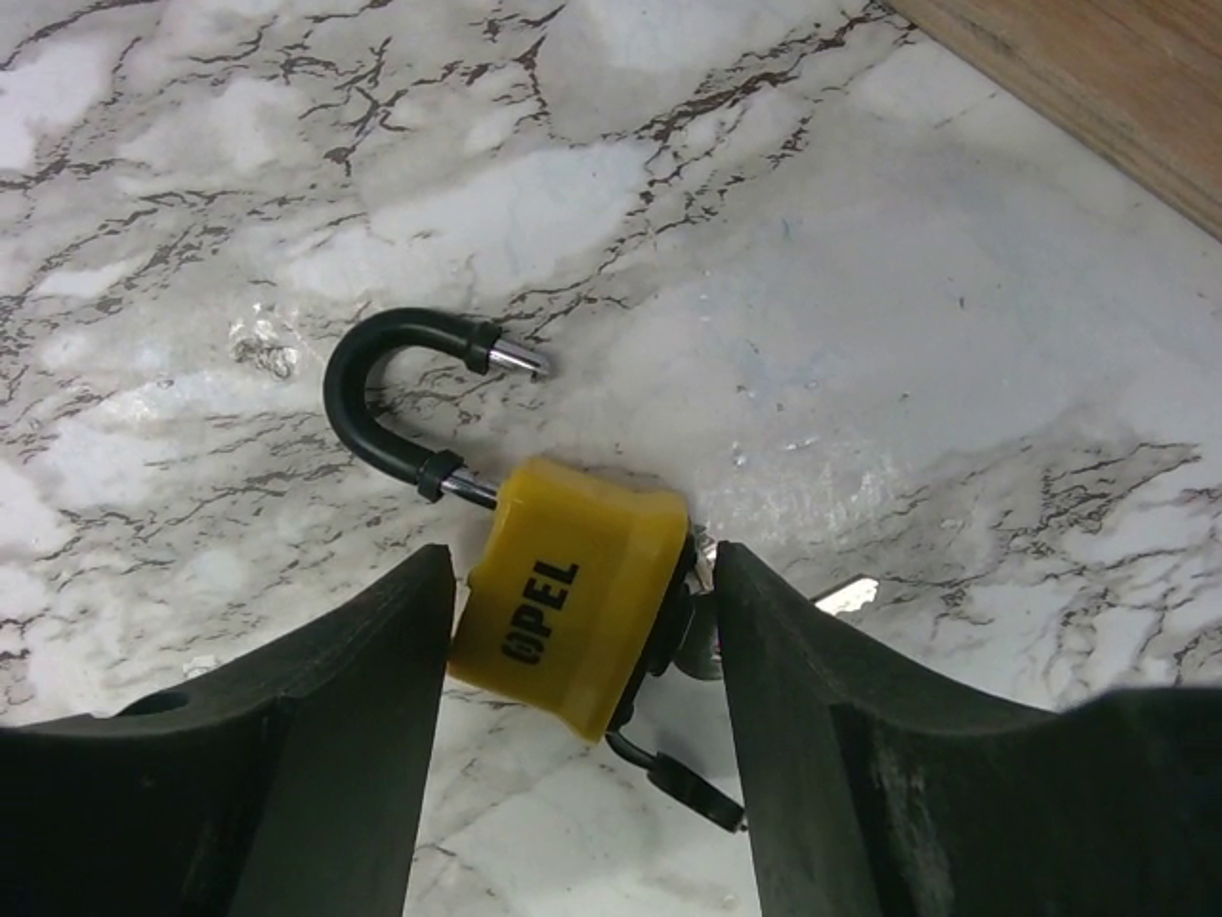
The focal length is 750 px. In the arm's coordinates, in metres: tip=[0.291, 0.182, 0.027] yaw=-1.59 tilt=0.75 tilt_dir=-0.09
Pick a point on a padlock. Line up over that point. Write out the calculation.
Padlock: pixel (579, 606)
Going straight down, the gripper lands at: (585, 561)
Error right in the image: about -0.002 m
Error up in the image: about -0.005 m
Image right, in the arm's axes = (cos(yaw), sin(yaw)) = (cos(-1.59), sin(-1.59)) = (-0.019, -1.000)
Image up, in the arm's axes = (-sin(yaw), cos(yaw)) = (1.000, -0.019)
Move = error right * image right + error up * image up = -0.002 * (-0.019, -1.000) + (-0.005) * (1.000, -0.019) = (-0.005, 0.002) m
New position = tip + move = (0.291, 0.182) + (-0.005, 0.002) = (0.286, 0.184) m
Length of the move = sqrt((-0.005)^2 + 0.002^2) = 0.005 m
Lined up already (within 0.02 m)? 0.005 < 0.02, so yes
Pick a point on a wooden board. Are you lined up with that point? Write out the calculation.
Wooden board: pixel (1127, 71)
Going straight down, the gripper lands at: (585, 561)
Error right in the image: about 0.110 m
Error up in the image: about 0.096 m
Image right, in the arm's axes = (cos(yaw), sin(yaw)) = (cos(-1.59), sin(-1.59)) = (-0.019, -1.000)
Image up, in the arm's axes = (-sin(yaw), cos(yaw)) = (1.000, -0.019)
Move = error right * image right + error up * image up = 0.110 * (-0.019, -1.000) + 0.096 * (1.000, -0.019) = (0.094, -0.112) m
New position = tip + move = (0.291, 0.182) + (0.094, -0.112) = (0.385, 0.070) m
Length of the move = sqrt(0.094^2 + (-0.112)^2) = 0.146 m
Lined up (within 0.02 m)? 0.146 >= 0.02, so no
